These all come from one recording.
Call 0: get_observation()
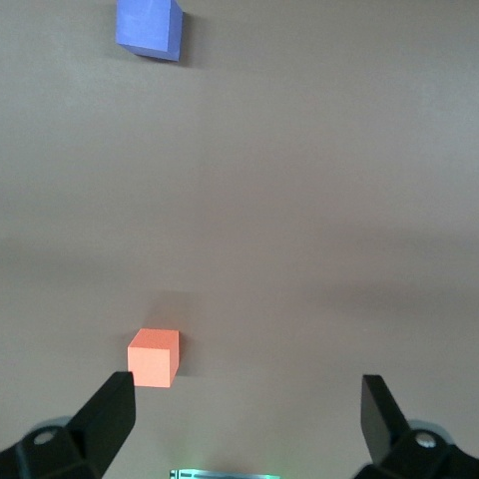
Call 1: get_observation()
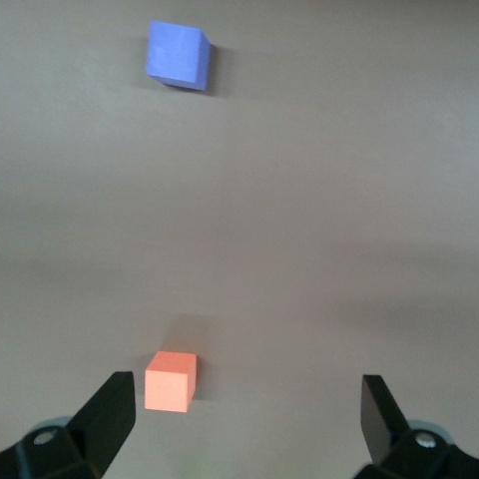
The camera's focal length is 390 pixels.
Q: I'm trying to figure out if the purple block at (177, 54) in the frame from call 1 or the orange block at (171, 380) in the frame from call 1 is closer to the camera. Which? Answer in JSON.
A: {"estimate": "purple block"}
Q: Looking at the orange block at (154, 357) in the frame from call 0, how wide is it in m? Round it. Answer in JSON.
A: {"estimate_m": 0.07}
